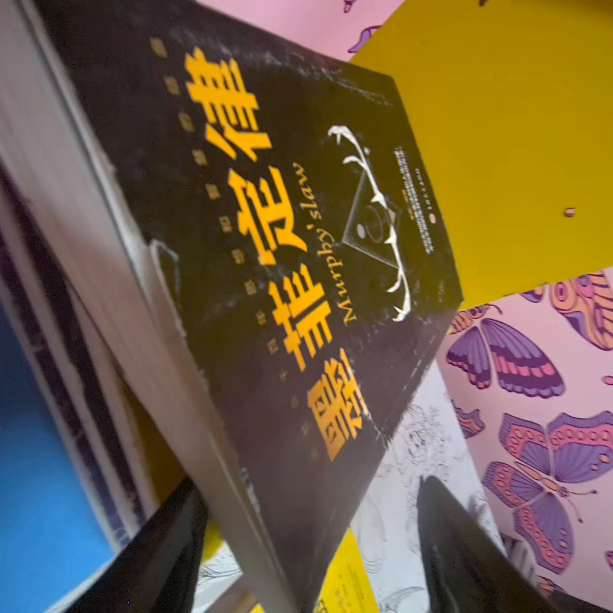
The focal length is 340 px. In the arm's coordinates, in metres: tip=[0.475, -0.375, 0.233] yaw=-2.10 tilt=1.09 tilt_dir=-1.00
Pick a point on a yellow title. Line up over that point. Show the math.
Yellow title: pixel (264, 238)
Where the gripper would land: (308, 498)
Error right in the image ≈ -0.026 m
Error up in the image ≈ 0.062 m
Image right, in the arm's axes = (cos(yaw), sin(yaw)) = (cos(-2.10), sin(-2.10)) = (-0.505, -0.863)
Image up, in the arm's axes = (-sin(yaw), cos(yaw)) = (0.863, -0.505)
Move = error right * image right + error up * image up = -0.026 * (-0.505, -0.863) + 0.062 * (0.863, -0.505) = (0.067, -0.009) m
Goal = tip + move = (0.475, -0.375) + (0.067, -0.009) = (0.542, -0.384) m
Length of the move = sqrt(0.067^2 + (-0.009)^2) = 0.068 m
Lined up already (within 0.02 m)? 0.068 >= 0.02, so no
